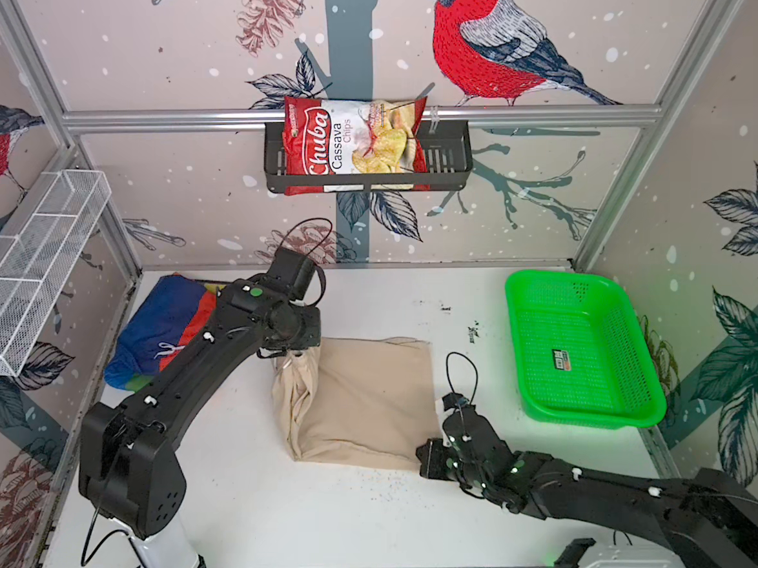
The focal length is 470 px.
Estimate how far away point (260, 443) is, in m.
0.927
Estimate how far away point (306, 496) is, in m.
0.866
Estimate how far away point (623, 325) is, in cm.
102.8
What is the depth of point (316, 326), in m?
0.766
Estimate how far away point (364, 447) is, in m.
0.892
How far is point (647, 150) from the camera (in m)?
1.004
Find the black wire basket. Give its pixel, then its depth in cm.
(450, 167), 97.2 cm
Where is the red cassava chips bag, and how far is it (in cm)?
(390, 148), 90.9 cm
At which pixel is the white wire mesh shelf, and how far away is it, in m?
(62, 209), 0.922 m
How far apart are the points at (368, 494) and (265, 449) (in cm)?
21.8
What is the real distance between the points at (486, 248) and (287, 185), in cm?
60.8
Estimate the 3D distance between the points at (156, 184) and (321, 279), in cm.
62.2
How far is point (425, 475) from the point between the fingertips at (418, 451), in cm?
11.0
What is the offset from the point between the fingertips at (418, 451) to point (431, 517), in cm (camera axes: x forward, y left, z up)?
-4.8, -1.6, -10.4
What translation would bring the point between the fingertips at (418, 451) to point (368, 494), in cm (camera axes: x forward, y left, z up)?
-2.3, 9.6, -7.1
